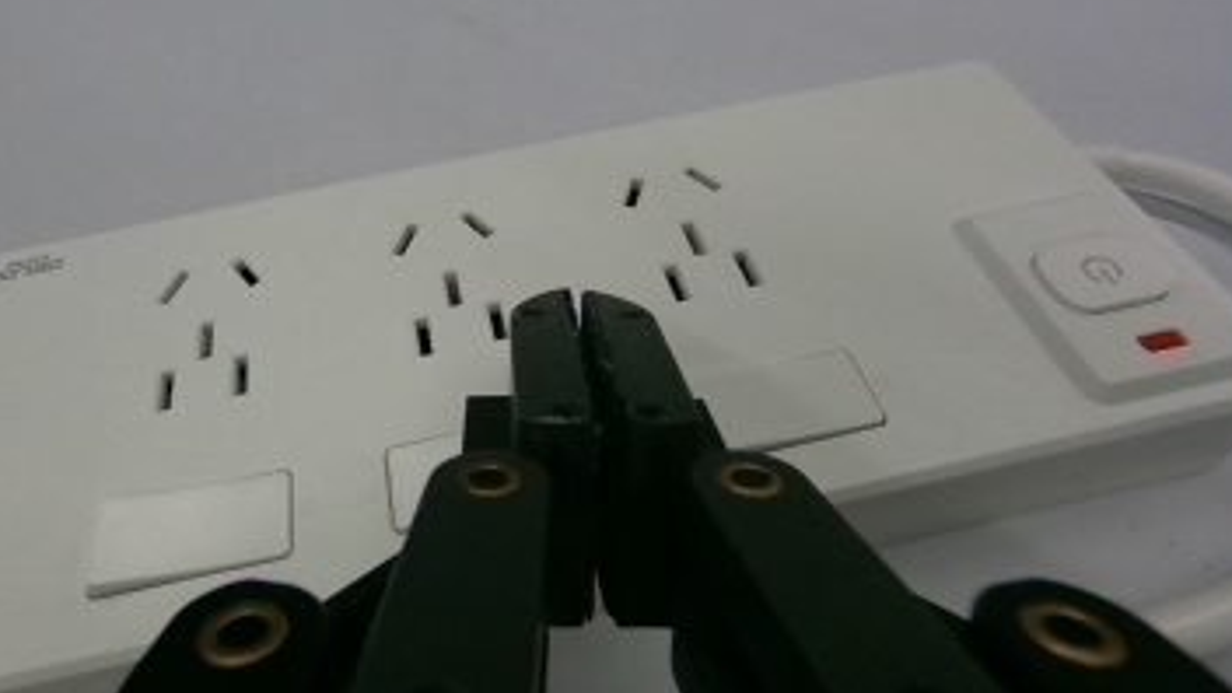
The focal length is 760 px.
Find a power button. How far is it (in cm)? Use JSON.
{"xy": [1107, 274], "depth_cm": 11.9}
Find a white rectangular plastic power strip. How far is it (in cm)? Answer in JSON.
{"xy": [946, 327], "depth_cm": 11.9}
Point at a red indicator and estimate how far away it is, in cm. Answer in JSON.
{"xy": [1167, 337], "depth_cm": 11.2}
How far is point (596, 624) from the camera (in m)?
0.11
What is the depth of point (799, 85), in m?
0.20
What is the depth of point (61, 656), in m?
0.10
